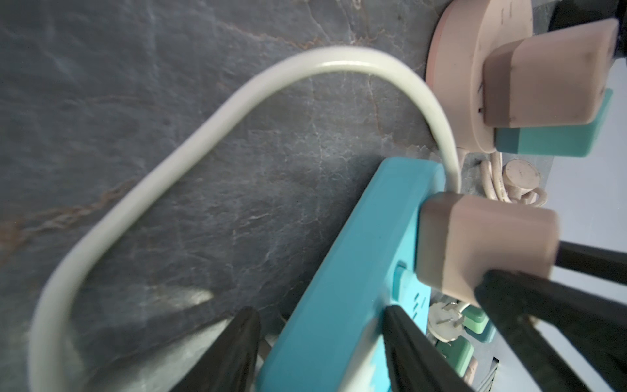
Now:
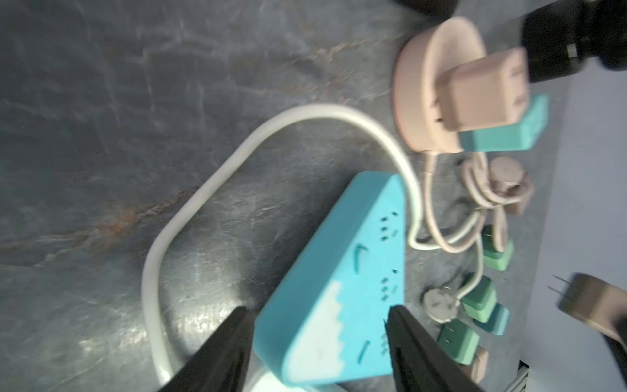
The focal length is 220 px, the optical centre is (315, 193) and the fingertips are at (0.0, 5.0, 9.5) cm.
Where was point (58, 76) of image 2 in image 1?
out of view
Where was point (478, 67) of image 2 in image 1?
[558, 40]
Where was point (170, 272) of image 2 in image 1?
[95, 319]
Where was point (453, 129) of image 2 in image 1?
[496, 123]
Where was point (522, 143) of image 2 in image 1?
[589, 149]
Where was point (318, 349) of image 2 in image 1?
out of view
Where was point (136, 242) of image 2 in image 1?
[21, 277]
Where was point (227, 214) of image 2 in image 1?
[196, 225]
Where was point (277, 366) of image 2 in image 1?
out of view
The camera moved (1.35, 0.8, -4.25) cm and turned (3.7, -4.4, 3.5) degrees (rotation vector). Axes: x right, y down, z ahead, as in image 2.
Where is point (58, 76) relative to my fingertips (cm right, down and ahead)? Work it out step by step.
In image 1: out of view, so can't triangulate
Depth ≈ 8.8 cm
Right of the camera ≈ -10.3 cm
Down from the camera ≈ -4.4 cm
From the fingertips = (right, down, depth) − fingertips = (-10.3, -4.4, 8.8) − (0.0, 5.0, 9.5) = (-10.3, -9.4, -0.7) cm
If I closed now, would that point be between the fingertips? no
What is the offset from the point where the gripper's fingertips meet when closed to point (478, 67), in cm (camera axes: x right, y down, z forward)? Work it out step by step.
In image 1: (558, 40)
Lens distortion: small
Without the rotation = (558, 40) rotated by (-3.7, 4.4, -3.5) degrees = (576, 32)
Disparity in x = 576 − 478 = 98 px
Pixels from centre = 576 − 315 = 261 px
Depth = (focal length × move right − pixels from centre × move ahead) ÷ disparity = (220 × 1.35 − 261 × (-4.25)) ÷ 98 = (297 − (-1109.25)) ÷ 98 = 1406.25 ÷ 98 = 14.3 cm
Right of the camera ≈ 10.6 cm
Down from the camera ≈ -7.6 cm
From the fingertips = (right, down, depth) − fingertips = (10.6, -7.6, 14.3) − (0.0, 5.0, 9.5) = (10.6, -12.6, 4.8) cm
If I closed now, would that point be between the fingertips? no
